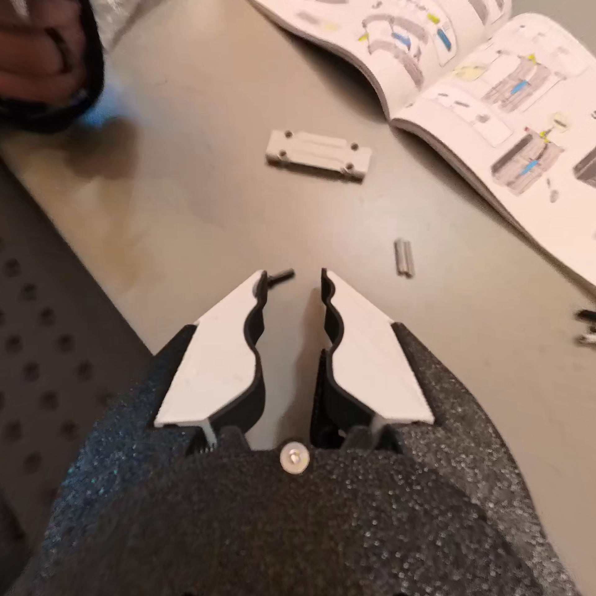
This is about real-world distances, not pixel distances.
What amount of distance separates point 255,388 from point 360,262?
0.123m

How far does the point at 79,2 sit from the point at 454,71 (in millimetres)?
250

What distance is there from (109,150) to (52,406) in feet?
0.604

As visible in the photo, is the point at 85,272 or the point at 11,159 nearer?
the point at 85,272

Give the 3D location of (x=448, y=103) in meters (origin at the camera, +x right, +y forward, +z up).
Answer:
(0.103, 0.171, 0.133)

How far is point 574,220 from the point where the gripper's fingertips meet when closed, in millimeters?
183

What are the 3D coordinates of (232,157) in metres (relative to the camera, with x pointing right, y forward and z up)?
(-0.050, 0.188, 0.106)

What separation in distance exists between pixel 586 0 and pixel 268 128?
0.269 meters

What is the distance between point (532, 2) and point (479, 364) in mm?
290

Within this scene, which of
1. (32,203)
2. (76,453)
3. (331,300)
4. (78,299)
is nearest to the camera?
(331,300)

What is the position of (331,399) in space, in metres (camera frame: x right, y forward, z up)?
(0.010, 0.073, -0.030)

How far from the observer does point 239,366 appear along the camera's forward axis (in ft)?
0.251

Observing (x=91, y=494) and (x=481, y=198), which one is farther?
(x=481, y=198)

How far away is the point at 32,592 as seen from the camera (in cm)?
3.9

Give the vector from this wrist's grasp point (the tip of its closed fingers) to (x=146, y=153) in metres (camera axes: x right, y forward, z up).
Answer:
(-0.116, 0.040, 0.096)

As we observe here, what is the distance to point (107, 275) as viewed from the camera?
0.176 metres

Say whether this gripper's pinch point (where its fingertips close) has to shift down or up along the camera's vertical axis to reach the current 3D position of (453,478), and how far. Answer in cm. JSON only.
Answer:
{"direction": "down", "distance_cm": 5.3}

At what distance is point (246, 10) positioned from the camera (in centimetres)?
21.3

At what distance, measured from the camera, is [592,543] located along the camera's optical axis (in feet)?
0.435

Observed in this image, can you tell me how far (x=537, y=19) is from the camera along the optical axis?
0.589 feet

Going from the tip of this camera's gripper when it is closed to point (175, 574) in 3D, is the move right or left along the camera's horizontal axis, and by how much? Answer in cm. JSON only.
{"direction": "left", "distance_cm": 1.8}

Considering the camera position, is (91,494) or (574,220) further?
(574,220)

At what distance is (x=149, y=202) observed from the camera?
0.607ft

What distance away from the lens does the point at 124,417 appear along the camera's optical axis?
6.3 cm

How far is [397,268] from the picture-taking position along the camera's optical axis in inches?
6.57

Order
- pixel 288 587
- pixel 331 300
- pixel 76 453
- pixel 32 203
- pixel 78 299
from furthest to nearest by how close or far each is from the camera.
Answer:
1. pixel 32 203
2. pixel 78 299
3. pixel 76 453
4. pixel 331 300
5. pixel 288 587

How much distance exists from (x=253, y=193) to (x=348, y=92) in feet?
0.360
